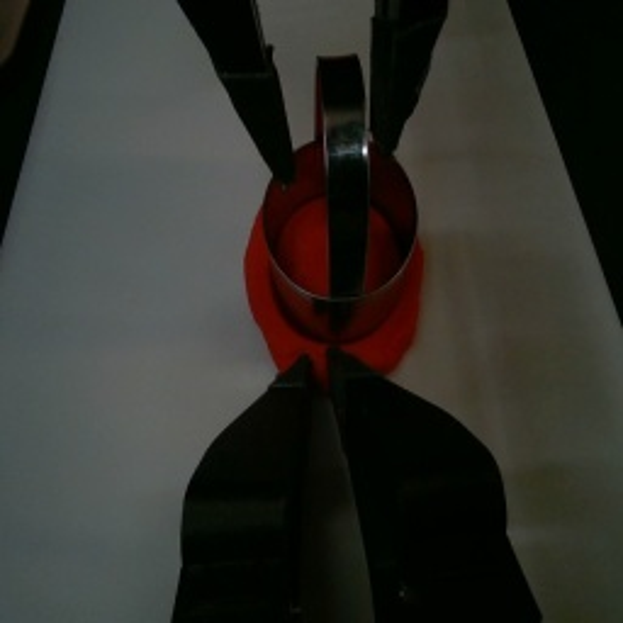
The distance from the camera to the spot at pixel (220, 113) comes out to 0.190 m.
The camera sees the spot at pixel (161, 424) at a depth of 0.144 m.
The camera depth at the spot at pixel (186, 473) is 0.138 m.
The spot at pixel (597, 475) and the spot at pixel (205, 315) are 0.153 m apart.
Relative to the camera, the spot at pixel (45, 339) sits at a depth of 0.156 m.
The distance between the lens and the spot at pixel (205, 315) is 0.157 m.
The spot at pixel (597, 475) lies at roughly 0.134 m from the camera.
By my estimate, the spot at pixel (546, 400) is 0.142 m from the camera.
